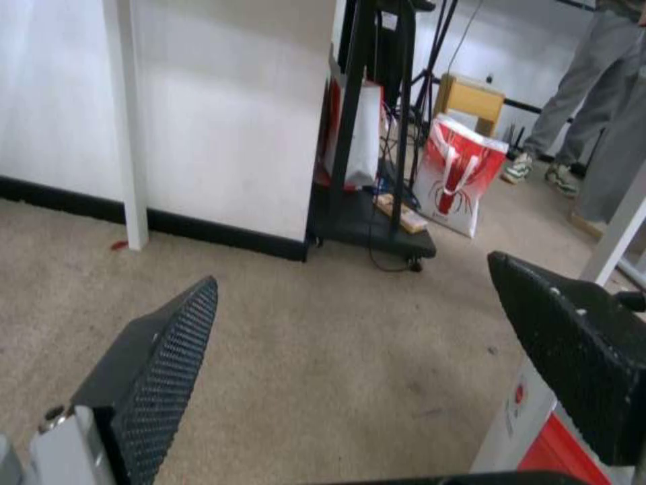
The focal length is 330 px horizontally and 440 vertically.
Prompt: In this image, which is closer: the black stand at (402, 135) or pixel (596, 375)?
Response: Pixel (596, 375) is nearer.

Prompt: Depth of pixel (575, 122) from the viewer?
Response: That's 224.6 centimeters.

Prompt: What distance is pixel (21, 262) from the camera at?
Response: It's about 72.7 centimeters away.

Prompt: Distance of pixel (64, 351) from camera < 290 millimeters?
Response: No.

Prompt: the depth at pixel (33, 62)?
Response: 75.3 centimeters.

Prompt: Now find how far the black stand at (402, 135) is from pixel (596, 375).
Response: Close to 94.6 centimeters.

